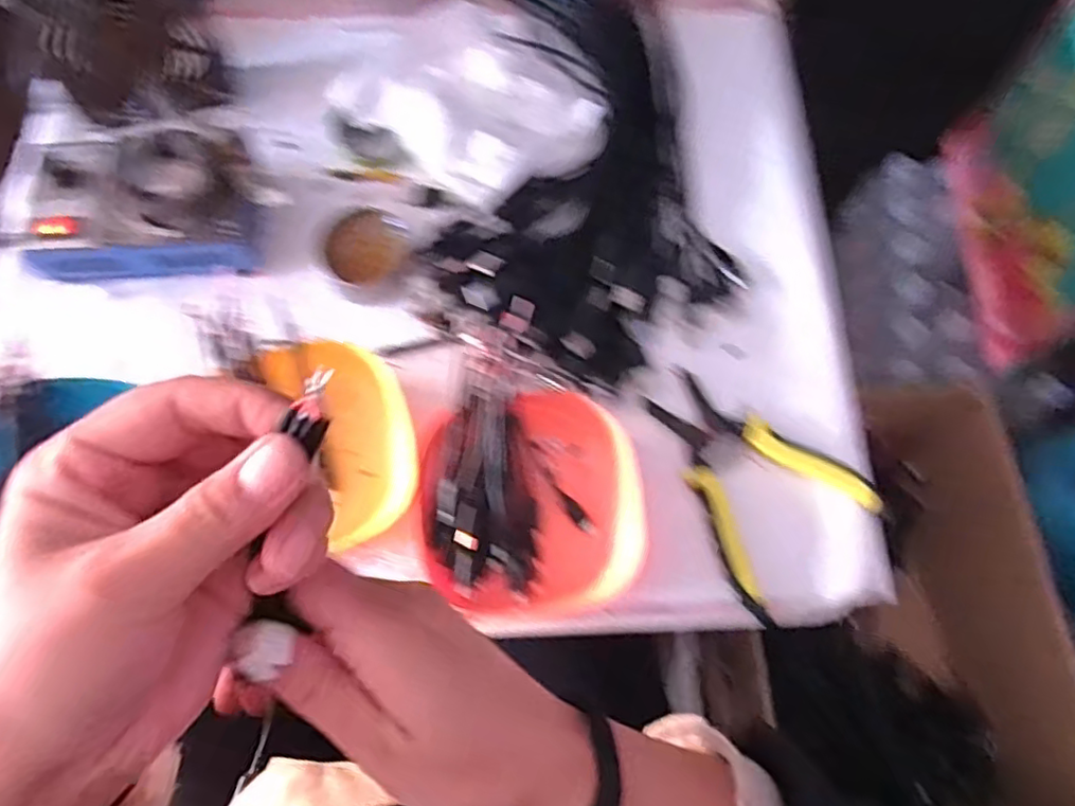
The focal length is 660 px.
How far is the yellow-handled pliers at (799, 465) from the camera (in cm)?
44.1
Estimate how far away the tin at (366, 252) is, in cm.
46.9
